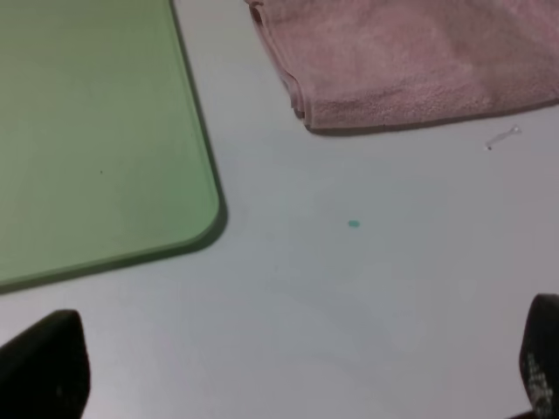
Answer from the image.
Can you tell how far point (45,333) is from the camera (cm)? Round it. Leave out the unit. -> 10
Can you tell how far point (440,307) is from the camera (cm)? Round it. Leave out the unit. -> 37
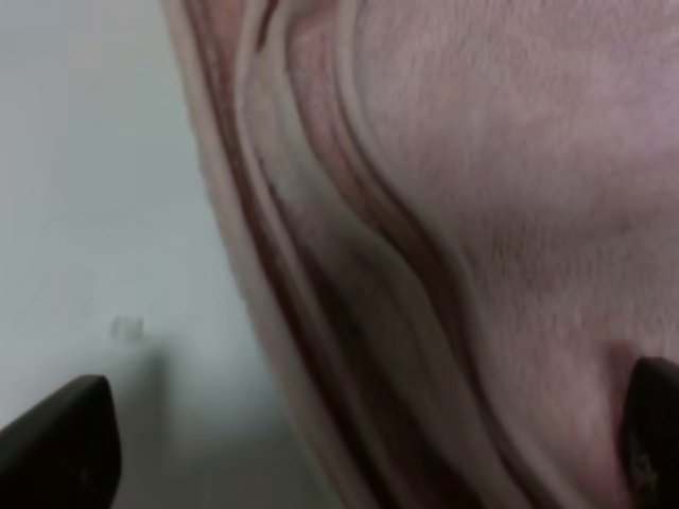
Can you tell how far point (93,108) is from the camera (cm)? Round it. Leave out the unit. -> 14
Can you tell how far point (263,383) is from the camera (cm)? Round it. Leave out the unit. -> 16
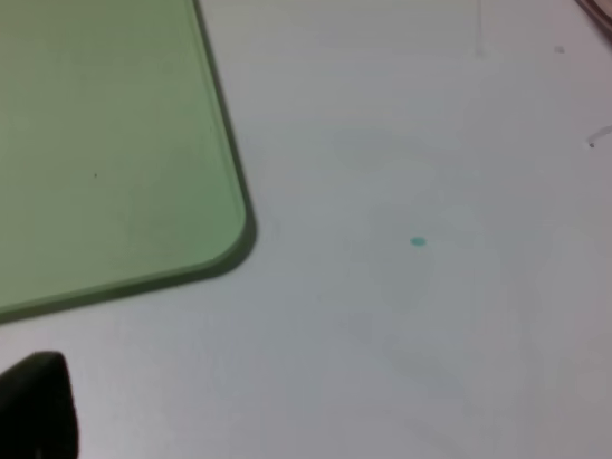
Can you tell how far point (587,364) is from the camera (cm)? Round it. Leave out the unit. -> 37
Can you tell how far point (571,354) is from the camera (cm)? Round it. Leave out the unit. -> 37
